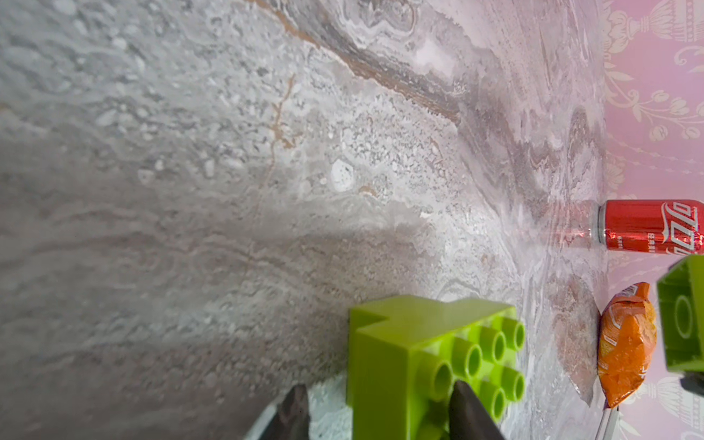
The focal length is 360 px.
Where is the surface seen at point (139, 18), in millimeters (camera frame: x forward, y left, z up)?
(78, 45, 40)

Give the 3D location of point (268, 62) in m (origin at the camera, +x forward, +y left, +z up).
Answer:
(0.101, 0.023, 0.041)

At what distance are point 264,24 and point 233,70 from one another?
0.055 feet

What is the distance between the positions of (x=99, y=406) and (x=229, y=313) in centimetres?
2.9

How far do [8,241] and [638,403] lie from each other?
0.81 meters

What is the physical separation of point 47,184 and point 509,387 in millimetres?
128

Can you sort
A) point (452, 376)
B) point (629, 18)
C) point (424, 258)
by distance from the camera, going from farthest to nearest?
1. point (629, 18)
2. point (424, 258)
3. point (452, 376)

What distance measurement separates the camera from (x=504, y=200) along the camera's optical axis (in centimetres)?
22.7

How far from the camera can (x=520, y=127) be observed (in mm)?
249

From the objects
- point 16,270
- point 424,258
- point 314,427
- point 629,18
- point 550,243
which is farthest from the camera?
point 629,18

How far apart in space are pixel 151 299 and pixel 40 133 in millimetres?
36

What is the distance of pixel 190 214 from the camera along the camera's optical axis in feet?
0.29

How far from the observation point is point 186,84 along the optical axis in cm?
8.6

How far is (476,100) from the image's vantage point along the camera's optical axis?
0.20 meters

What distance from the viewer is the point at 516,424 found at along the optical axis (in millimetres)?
247

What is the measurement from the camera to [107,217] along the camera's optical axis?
0.251ft

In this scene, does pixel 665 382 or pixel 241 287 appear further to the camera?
pixel 665 382

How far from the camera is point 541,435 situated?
0.29 meters

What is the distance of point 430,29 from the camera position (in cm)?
15.9

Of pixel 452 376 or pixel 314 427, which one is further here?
pixel 314 427

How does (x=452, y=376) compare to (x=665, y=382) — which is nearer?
(x=452, y=376)

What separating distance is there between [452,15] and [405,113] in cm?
6.8

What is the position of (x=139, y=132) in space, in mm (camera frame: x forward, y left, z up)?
(79, 44, 18)
